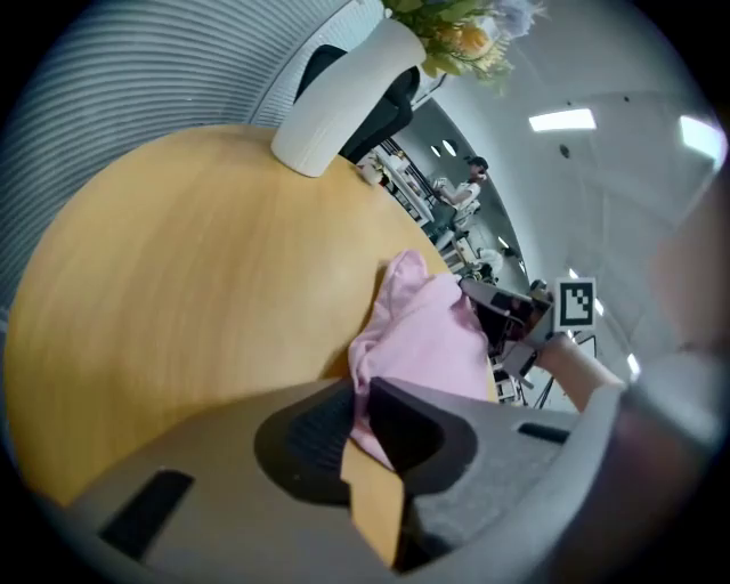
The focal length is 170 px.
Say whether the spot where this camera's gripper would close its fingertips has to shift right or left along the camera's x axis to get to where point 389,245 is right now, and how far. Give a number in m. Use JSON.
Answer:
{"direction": "right", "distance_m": 0.044}

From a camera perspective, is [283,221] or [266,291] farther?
[283,221]

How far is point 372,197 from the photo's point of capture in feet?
1.31

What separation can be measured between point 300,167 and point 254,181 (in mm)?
89

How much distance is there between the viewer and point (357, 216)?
0.28m

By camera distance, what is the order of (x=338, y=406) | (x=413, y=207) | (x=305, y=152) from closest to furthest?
(x=338, y=406)
(x=305, y=152)
(x=413, y=207)

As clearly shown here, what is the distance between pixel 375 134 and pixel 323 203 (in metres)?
0.51

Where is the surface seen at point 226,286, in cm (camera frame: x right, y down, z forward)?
(-8.3, -0.3, 9.0)

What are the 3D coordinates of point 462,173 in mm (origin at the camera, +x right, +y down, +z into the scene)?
(2376, -2783, 3241)

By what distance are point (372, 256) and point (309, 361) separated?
0.565 feet

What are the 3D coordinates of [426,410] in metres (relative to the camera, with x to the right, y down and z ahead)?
(0.028, 0.052, 0.064)

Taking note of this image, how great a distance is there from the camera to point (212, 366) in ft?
0.22

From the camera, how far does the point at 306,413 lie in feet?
0.20

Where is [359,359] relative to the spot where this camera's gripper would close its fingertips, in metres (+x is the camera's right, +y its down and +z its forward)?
(-0.009, -0.001, 0.017)

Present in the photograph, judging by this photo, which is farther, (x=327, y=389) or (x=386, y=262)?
(x=386, y=262)

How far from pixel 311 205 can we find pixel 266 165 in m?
0.08

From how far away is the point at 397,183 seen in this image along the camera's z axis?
1308mm

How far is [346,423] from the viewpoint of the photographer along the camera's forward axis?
0.288 feet

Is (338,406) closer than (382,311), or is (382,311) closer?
(338,406)

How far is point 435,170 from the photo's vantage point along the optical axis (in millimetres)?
3386

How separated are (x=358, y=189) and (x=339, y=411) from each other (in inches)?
15.95

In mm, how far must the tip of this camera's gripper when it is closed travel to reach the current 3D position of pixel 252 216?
157

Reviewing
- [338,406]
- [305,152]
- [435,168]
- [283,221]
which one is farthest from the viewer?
[435,168]

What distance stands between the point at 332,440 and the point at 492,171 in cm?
434.2

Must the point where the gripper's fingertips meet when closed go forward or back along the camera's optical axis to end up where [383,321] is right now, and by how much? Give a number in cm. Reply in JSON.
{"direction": "forward", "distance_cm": 4.5}

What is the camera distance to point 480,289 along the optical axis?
210mm

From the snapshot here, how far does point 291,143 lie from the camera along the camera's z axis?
175 mm
